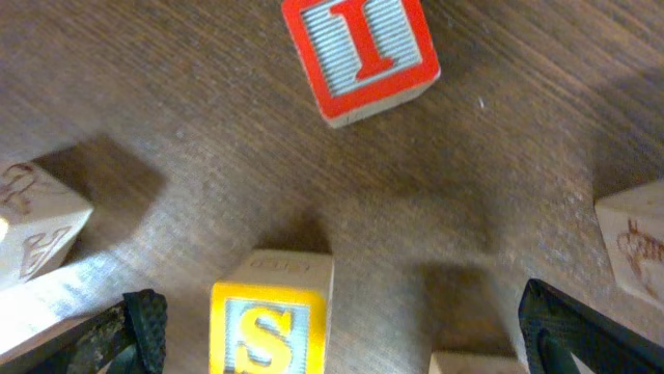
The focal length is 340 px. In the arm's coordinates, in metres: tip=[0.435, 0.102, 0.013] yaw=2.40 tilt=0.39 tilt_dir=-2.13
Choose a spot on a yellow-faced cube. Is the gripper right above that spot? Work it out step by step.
Yellow-faced cube: pixel (273, 299)
Going straight down, the gripper lands at: (329, 306)
Gap right in the image ≈ -0.013 m
Gap up in the image ≈ 0.006 m
Image right, in the arm's axes = (cos(yaw), sin(yaw)) = (cos(2.40), sin(2.40)) = (-0.737, 0.675)
Image up, in the arm's axes = (-sin(yaw), cos(yaw)) = (-0.675, -0.737)
Move = gap right × image right + gap up × image up = -0.013 × (-0.737, 0.675) + 0.006 × (-0.675, -0.737) = (0.006, -0.013) m
New position = tip + move = (0.435, 0.102) + (0.006, -0.013) = (0.441, 0.089) m
Length of the move = √(0.006² + (-0.013)²) = 0.014 m
Lined up (within 0.02 m)? 0.014 < 0.02, so yes
